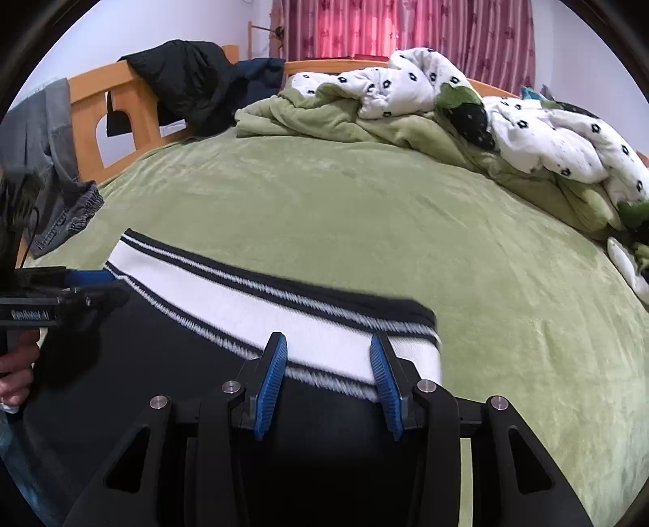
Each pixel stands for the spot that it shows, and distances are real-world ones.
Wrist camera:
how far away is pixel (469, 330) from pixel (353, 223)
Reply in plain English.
I get 0.19 metres.
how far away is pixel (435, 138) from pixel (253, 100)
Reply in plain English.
I get 0.69 metres.
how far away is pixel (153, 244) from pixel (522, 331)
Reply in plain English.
I get 0.36 metres.
